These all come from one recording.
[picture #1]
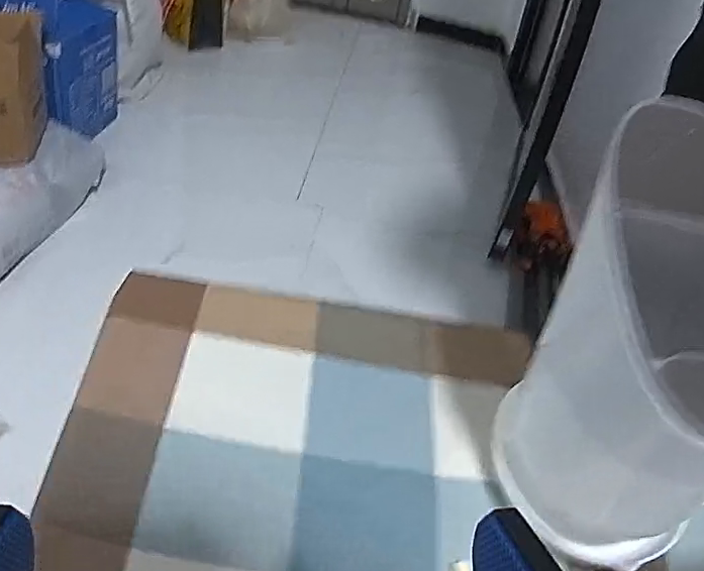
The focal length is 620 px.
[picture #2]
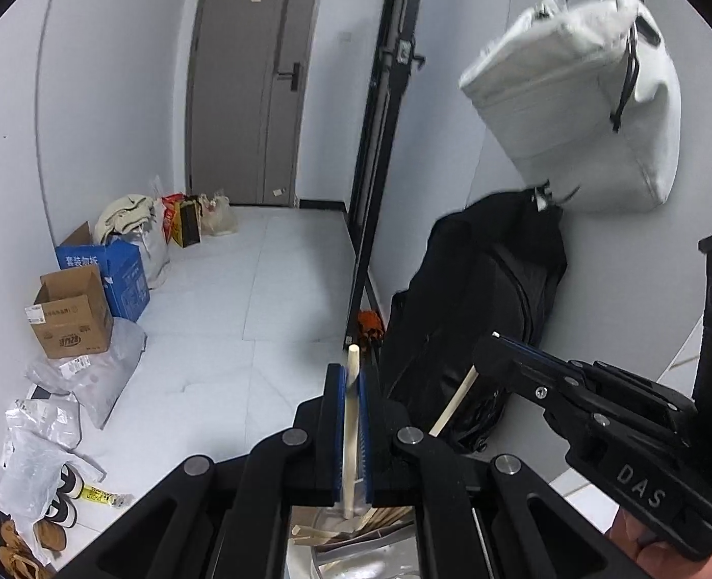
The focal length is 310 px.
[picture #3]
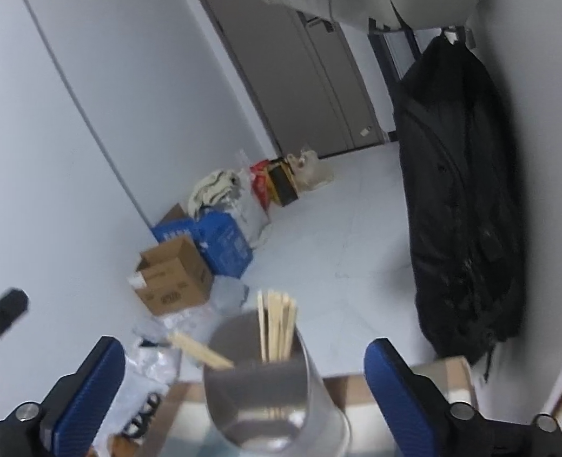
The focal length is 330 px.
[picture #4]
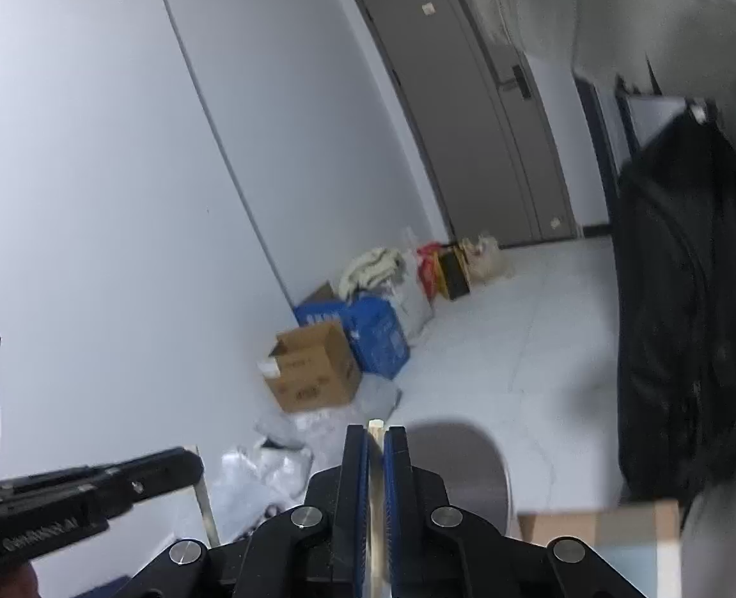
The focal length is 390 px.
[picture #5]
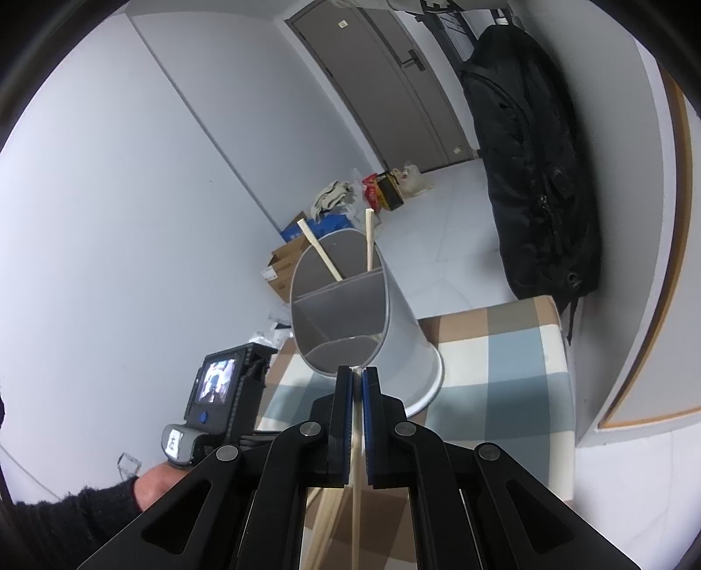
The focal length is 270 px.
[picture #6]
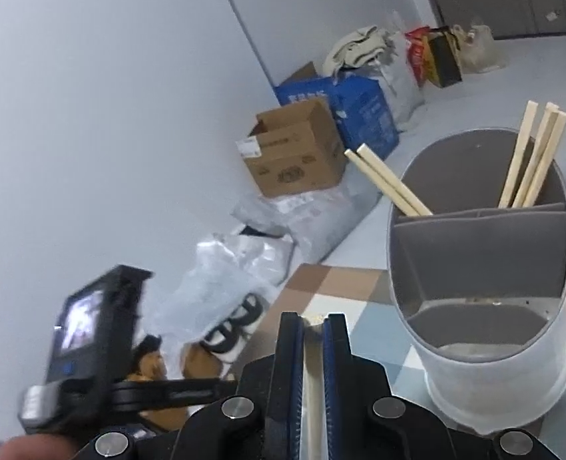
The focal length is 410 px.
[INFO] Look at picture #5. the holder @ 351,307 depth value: 25.9 centimeters.
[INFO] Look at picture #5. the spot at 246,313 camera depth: 120.4 centimeters.
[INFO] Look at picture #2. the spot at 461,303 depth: 39.7 centimeters.
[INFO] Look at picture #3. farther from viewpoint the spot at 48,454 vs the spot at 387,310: The spot at 387,310.
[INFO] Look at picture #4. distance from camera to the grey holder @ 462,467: 26.6 centimeters.
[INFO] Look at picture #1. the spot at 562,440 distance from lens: 23.5 centimeters.
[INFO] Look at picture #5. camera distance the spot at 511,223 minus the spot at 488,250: -74.5 centimeters.
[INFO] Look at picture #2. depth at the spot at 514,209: 38.0 centimeters.
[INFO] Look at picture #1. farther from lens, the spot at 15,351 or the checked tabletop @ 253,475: The spot at 15,351.
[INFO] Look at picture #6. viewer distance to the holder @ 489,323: 20.4 centimeters.
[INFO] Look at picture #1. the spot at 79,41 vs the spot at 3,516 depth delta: 98.3 centimeters.
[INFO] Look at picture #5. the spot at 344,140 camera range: 203.0 centimeters.
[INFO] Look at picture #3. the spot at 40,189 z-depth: 97.2 centimeters.
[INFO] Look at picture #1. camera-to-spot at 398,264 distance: 112.2 centimeters.
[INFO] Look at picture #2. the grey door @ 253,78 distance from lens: 173.7 centimeters.
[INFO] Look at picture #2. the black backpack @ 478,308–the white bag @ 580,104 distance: 26.3 centimeters.
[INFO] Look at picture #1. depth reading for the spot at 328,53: 192.5 centimeters.
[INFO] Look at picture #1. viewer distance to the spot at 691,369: 20.7 centimeters.
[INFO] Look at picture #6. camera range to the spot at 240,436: 7.4 centimeters.
